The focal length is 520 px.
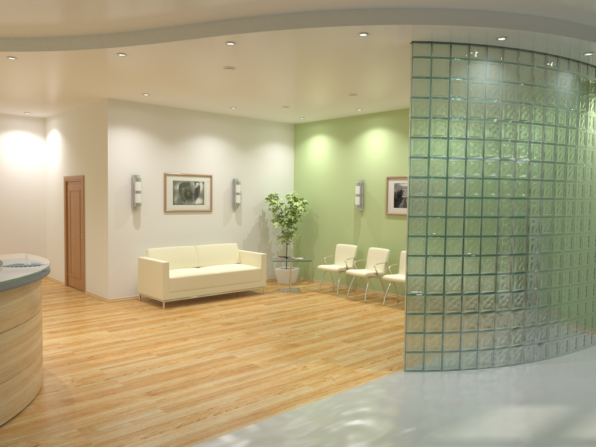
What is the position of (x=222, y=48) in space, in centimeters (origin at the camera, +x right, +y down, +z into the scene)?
(-80, -186, 546)

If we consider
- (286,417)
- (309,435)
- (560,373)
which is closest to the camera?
(309,435)

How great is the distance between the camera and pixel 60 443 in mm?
3710

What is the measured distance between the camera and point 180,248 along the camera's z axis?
9038mm

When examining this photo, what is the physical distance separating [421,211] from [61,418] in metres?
3.74

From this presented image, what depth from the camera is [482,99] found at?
527cm

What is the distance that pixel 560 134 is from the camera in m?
5.71

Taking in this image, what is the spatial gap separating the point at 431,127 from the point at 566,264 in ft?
7.72

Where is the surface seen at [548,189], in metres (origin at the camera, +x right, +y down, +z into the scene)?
(2.75, -0.37, 5.66)

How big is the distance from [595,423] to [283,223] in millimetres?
6980

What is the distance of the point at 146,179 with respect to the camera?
892 centimetres

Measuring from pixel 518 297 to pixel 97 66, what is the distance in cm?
559

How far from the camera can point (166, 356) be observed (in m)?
5.73

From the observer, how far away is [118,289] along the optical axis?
8658mm

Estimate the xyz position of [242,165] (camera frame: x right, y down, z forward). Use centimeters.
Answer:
(-109, -115, 1028)

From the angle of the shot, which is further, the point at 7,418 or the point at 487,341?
the point at 487,341

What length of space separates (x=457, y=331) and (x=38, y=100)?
7584 mm

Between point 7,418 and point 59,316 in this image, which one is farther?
point 59,316

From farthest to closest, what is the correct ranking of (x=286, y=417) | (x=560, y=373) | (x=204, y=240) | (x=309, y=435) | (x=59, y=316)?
(x=204, y=240), (x=59, y=316), (x=560, y=373), (x=286, y=417), (x=309, y=435)

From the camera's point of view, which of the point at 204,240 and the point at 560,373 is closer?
the point at 560,373

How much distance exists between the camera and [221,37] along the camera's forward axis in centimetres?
510

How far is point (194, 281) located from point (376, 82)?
4216mm

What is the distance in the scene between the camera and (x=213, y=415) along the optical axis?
13.8 ft
